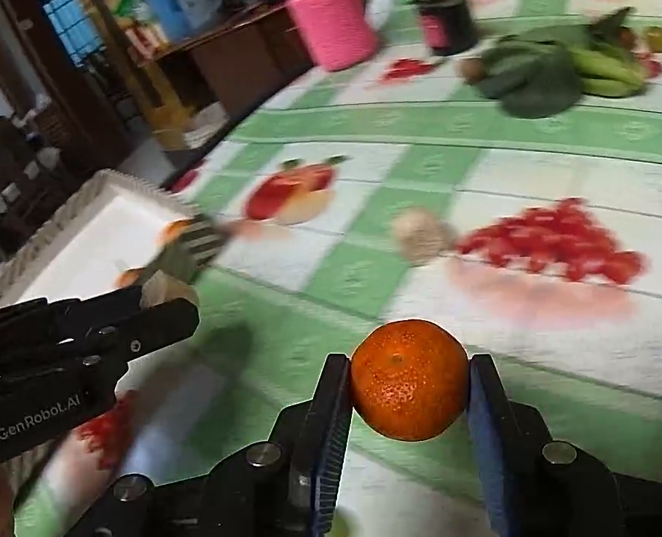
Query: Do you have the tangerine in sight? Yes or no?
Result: Yes
